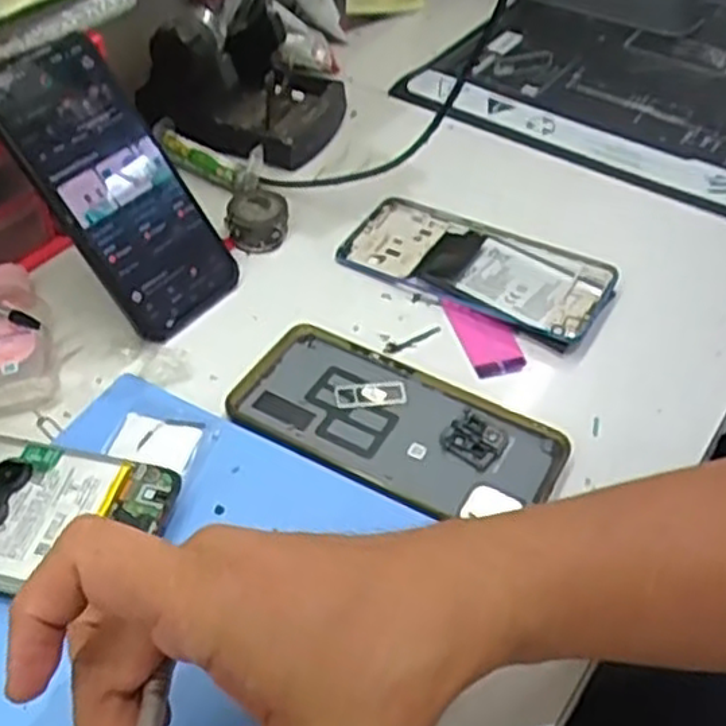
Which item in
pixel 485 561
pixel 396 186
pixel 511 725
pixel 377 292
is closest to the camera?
pixel 485 561

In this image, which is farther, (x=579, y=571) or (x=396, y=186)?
(x=396, y=186)

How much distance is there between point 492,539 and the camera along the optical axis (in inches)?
11.29

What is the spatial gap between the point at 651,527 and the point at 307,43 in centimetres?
54.5

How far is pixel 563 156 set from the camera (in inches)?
25.12

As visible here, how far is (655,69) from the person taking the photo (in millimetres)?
738

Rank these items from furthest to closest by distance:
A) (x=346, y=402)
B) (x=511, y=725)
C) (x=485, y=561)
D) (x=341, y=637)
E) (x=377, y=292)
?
(x=377, y=292) > (x=346, y=402) > (x=511, y=725) > (x=485, y=561) > (x=341, y=637)

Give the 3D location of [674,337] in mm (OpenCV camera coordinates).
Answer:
(180, -15, 491)

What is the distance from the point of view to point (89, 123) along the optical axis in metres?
0.474

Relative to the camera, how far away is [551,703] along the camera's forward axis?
1.129ft

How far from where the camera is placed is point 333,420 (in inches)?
17.37

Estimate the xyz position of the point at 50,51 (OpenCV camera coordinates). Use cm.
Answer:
(-17.3, -17.2, 46.4)

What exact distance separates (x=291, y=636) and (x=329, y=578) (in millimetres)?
27

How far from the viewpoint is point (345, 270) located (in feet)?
1.766

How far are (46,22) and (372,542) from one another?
0.362m

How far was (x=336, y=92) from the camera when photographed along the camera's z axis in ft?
2.186

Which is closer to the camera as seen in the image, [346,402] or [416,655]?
[416,655]

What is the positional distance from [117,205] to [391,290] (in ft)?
0.552

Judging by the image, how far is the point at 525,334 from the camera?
1.601ft

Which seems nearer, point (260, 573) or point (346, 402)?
point (260, 573)

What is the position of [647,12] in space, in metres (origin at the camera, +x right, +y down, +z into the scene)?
(0.266, -0.328, 0.789)

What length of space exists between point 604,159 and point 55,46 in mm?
387

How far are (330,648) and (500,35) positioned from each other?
672mm
